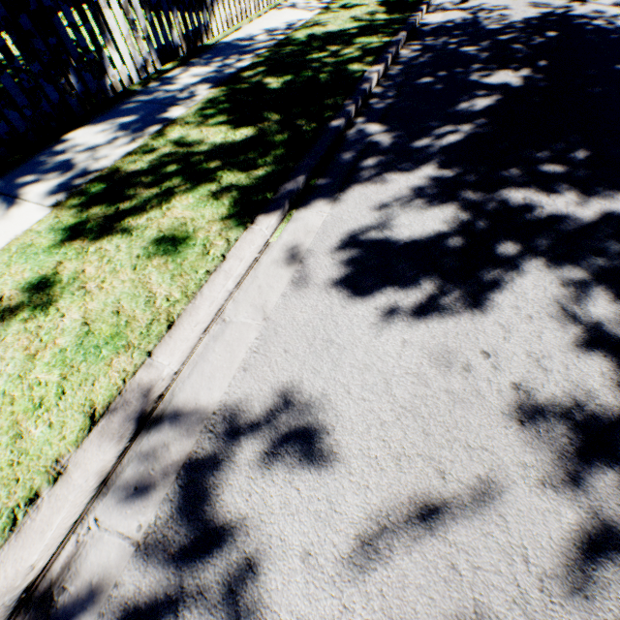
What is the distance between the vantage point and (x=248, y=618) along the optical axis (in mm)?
1326

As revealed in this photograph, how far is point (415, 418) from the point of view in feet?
5.78

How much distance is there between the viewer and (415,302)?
7.29ft

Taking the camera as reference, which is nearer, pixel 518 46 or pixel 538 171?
pixel 538 171

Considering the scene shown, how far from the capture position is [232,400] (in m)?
1.89

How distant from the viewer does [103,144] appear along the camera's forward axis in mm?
3666

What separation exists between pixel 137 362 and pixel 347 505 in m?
1.48

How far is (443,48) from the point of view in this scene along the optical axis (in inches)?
204

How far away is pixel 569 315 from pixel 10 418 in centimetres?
353

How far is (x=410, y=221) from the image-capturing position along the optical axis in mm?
2732

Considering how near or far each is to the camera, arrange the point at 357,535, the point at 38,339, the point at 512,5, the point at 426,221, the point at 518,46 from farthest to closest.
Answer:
the point at 512,5 > the point at 518,46 > the point at 426,221 > the point at 38,339 > the point at 357,535

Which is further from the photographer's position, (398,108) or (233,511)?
(398,108)

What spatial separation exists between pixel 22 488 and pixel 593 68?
7.45m

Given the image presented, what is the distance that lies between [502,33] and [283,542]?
7.95 m

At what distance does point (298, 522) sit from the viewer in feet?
4.96

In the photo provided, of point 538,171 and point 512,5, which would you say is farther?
point 512,5

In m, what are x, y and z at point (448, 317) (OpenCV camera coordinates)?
(0.95, 0.05, 2.13)

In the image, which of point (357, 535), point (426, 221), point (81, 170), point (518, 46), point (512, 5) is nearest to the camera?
point (357, 535)

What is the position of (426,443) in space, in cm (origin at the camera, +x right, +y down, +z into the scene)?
(63, 72, 168)

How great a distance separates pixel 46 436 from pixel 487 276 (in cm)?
300

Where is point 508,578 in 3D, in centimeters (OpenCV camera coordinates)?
(86, 117, 135)

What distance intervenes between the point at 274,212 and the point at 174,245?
885 mm

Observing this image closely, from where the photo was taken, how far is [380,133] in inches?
145
